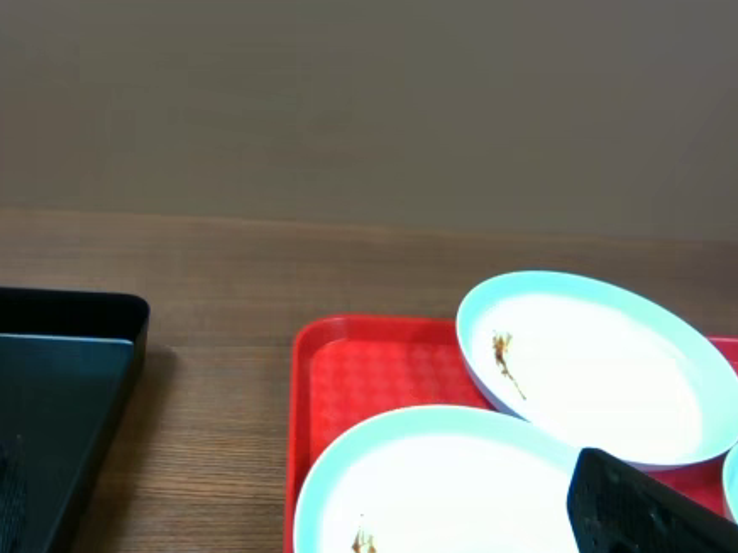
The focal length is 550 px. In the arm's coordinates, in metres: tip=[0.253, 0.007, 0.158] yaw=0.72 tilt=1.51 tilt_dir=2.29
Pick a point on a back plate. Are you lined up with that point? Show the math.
Back plate: at (601, 367)
Going straight down, the gripper lands: below the picture
Offset right in the picture ≈ 0.233 m
Offset up in the picture ≈ 0.252 m
Picture right, in the arm's axes = (cos(yaw), sin(yaw)) = (cos(0.72), sin(0.72)) = (0.752, 0.659)
Picture up, in the arm's axes = (-sin(yaw), cos(yaw)) = (-0.659, 0.752)
Move = offset right × picture right + offset up × picture up = 0.233 × (0.752, 0.659) + 0.252 × (-0.659, 0.752) = (0.009, 0.343) m
Goal = tip + move = (0.253, 0.007) + (0.009, 0.343) = (0.262, 0.350) m
Distance to move = √(0.009² + 0.343²) = 0.343 m
Lined up (within 0.02 m)? 0.343 ≥ 0.02, so no
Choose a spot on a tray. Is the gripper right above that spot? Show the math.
Tray: at (322, 377)
Going straight down, the gripper lands: below the picture
Offset right in the picture ≈ 0.028 m
Offset up in the picture ≈ 0.234 m
Picture right, in the arm's axes = (cos(yaw), sin(yaw)) = (cos(0.72), sin(0.72)) = (0.752, 0.659)
Picture up, in the arm's axes = (-sin(yaw), cos(yaw)) = (-0.659, 0.752)
Move = offset right × picture right + offset up × picture up = 0.028 × (0.752, 0.659) + 0.234 × (-0.659, 0.752) = (-0.133, 0.194) m
Goal = tip + move = (0.253, 0.007) + (-0.133, 0.194) = (0.120, 0.201) m
Distance to move = √((-0.133)² + 0.194²) = 0.235 m
Lined up (within 0.02 m)? 0.235 ≥ 0.02, so no
